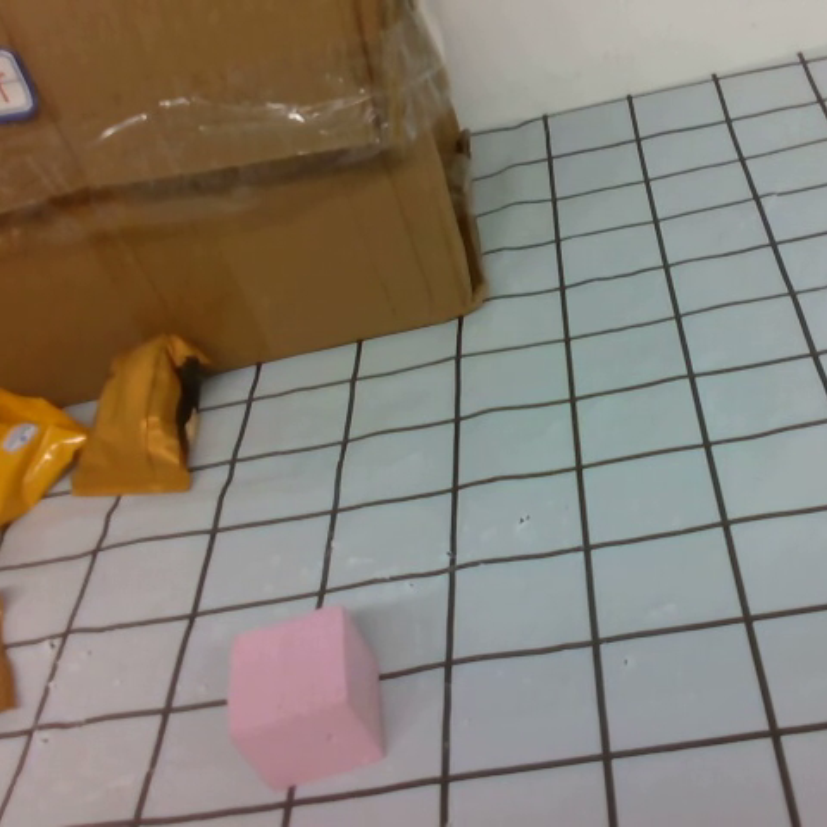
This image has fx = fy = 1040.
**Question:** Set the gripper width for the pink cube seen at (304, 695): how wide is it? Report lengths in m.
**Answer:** The physical width of the pink cube seen at (304, 695) comes out to 0.05 m.

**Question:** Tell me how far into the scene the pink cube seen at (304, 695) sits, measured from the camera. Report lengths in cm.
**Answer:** Looking through the camera, the pink cube seen at (304, 695) is about 32 cm away.

